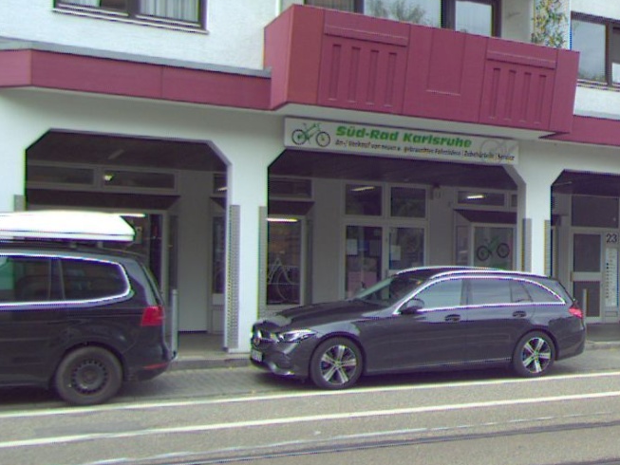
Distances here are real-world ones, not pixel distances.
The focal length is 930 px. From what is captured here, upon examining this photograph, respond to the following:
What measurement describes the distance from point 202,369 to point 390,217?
7.34 m

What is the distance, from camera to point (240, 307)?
1438 centimetres

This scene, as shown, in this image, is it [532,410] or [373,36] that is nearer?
[532,410]

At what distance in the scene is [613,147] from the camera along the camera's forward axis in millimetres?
16567

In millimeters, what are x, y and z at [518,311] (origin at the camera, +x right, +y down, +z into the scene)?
(2866, 1062, 12756)

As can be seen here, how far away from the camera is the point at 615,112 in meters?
16.0

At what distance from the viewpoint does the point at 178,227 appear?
18.2m

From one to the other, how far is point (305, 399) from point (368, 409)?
3.33ft

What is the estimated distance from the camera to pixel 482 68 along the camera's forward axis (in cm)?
1419

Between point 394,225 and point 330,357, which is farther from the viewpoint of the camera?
point 394,225

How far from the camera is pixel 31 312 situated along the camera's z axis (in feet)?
36.3

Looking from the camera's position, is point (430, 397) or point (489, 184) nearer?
point (430, 397)

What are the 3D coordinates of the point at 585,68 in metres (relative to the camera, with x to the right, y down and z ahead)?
(5.93, -3.47, 19.78)

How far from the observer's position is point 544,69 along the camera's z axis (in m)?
14.5

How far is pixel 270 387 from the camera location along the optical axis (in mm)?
11509

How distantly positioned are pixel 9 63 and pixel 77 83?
776 mm

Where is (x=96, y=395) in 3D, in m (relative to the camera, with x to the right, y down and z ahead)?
(-2.26, 1.74, 11.23)

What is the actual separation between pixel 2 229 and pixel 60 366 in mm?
1543

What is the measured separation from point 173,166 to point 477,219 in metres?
6.17

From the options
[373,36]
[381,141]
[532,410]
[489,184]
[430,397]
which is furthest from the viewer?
[489,184]

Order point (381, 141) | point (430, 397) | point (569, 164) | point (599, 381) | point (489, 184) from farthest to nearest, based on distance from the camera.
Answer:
point (489, 184) → point (569, 164) → point (381, 141) → point (599, 381) → point (430, 397)

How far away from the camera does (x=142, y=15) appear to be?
1402 centimetres

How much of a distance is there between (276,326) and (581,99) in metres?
7.60
